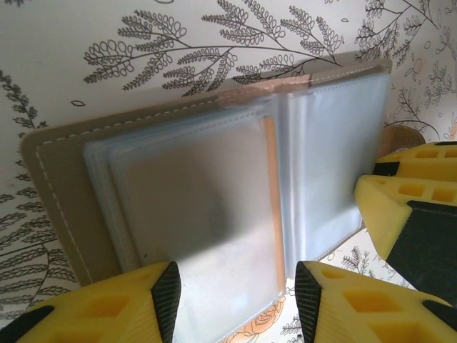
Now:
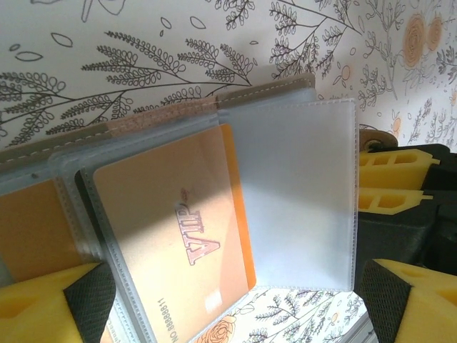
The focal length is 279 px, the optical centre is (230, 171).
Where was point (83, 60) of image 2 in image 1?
[204, 10]
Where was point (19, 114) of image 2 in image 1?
[146, 53]
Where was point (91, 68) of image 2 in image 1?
[209, 20]
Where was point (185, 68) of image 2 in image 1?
[284, 34]
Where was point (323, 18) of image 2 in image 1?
[407, 6]
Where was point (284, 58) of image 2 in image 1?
[367, 41]
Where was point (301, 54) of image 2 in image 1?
[382, 40]
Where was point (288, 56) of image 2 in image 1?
[371, 39]
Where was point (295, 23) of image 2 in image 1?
[382, 6]
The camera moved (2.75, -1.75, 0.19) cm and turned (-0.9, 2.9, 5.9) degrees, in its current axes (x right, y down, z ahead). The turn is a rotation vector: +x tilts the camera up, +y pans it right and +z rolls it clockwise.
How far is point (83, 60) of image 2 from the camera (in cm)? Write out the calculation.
Match in image 1: (204, 10)
Lens distortion: small
With the camera's turn undone = (204, 10) rotated by (0.9, -2.9, -5.9) degrees = (172, 7)
Shift in x = 172 - 83 = 89 px
Pixels from centre = 172 - 230 = -58 px
Depth = (focal length * move right - pixels from centre * move ahead) / shift = (279 * 2.75 - (-58) * 0.19) / 89 = (767.25 - (-11.02)) / 89 = 778.27 / 89 = 8.7 cm
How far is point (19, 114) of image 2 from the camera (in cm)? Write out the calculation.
Match in image 1: (146, 53)
Lens distortion: small
With the camera's turn undone = (146, 53) rotated by (0.9, -2.9, -5.9) degrees = (117, 56)
Shift in x = 117 - 19 = 98 px
Pixels from centre = 117 - 230 = -113 px
Depth = (focal length * move right - pixels from centre * move ahead) / shift = (279 * 2.75 - (-113) * 0.19) / 98 = (767.25 - (-21.47)) / 98 = 788.72 / 98 = 8.0 cm
